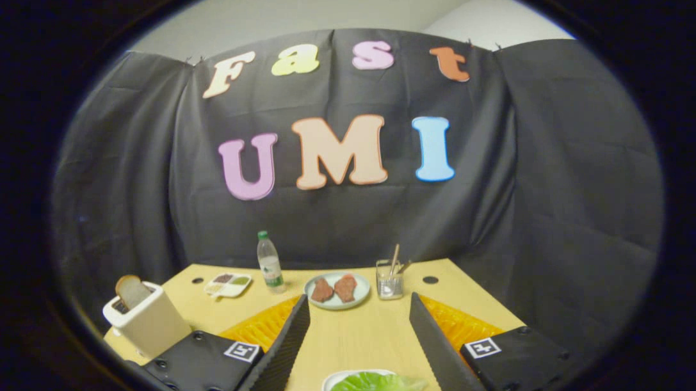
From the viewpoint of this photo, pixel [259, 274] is 28.9 inches away.
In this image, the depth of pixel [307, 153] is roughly 31.2 inches.
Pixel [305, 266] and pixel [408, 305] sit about 20.1 inches from each other.
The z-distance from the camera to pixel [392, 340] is 14.0 inches.
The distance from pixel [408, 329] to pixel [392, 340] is 2.3 inches.
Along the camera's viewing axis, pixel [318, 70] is 29.2 inches out.
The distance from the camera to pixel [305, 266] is 33.9 inches.
